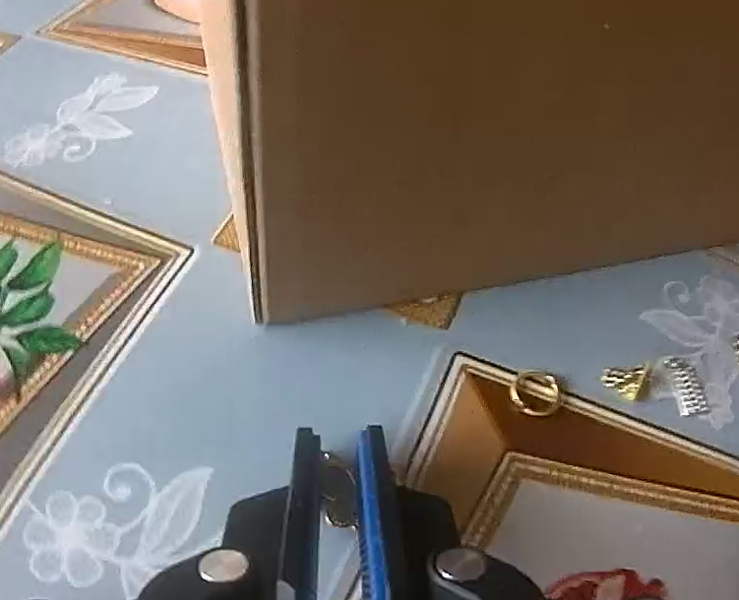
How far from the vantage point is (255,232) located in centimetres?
11.7

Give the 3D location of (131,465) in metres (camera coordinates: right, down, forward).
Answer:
(-0.052, 0.036, 0.122)

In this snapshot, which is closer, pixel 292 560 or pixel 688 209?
pixel 292 560

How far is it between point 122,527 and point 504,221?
0.352ft

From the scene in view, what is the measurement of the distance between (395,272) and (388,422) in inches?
1.35

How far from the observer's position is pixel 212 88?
187 mm

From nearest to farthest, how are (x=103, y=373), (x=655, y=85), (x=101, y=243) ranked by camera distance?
(x=655, y=85), (x=103, y=373), (x=101, y=243)

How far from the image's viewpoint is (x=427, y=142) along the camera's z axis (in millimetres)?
106

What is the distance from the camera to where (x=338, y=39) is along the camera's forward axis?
8.4 cm

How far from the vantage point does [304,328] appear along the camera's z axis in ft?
0.483

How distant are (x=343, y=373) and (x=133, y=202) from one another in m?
0.081

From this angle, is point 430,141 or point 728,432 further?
point 728,432

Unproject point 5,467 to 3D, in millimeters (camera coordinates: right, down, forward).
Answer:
(-83, 39, 117)

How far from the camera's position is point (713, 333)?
16.1cm

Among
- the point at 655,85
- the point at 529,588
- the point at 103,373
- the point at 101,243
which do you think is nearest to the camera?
the point at 529,588

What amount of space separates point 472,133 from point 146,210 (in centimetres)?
10.1

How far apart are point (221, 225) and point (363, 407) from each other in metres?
0.066

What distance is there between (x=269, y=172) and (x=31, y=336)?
0.082m

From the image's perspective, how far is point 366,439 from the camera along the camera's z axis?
0.391ft

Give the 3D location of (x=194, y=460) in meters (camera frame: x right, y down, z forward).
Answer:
(-0.038, 0.035, 0.125)

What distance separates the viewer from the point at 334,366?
5.60 inches

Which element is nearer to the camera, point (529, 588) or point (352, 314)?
point (529, 588)

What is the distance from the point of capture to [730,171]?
0.141 meters
